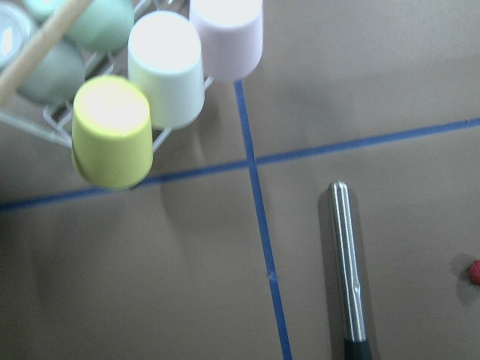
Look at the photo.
Grasp planning: width of the cup at (112, 154)?
(A) 208 millimeters
(B) 112 millimeters
(C) 60 millimeters
(C)
If you measured the cup at (112, 154) with a tape, what would you get along its longest side?
(A) 102 millimeters
(B) 357 millimeters
(C) 191 millimeters
(A)
the depth at the cup at (112, 154)?
(A) 498 millimeters
(B) 279 millimeters
(B)
